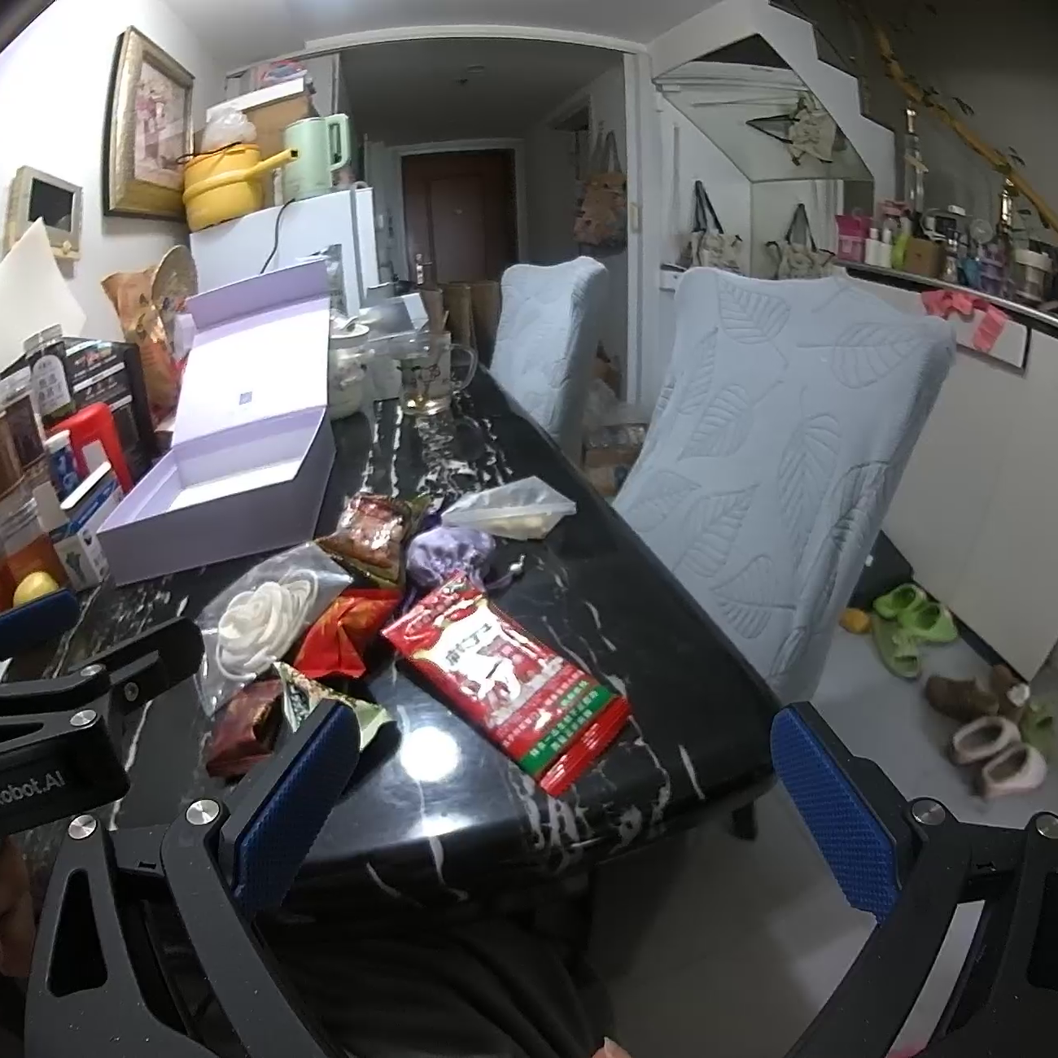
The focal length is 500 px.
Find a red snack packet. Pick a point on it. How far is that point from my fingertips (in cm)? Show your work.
Where the fingertips would meet: at (570, 693), depth ≈ 12.9 cm
Red snack packet: at (533, 703), depth ≈ 22.9 cm
Ahead = object depth − fingertip depth = 22.9 − 12.9 = 10.0 cm
Right of the fingertips ≈ -1.6 cm
Down from the fingertips ≈ 3.3 cm
Distance = √(ahead² + right² + down²) = √(10.0² + (-1.6)² + 3.3²) = 10.7 cm
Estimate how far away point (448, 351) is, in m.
0.627
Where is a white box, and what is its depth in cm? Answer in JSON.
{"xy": [266, 449], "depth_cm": 52.2}
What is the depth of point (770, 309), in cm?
56.0
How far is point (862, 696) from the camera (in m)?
1.118
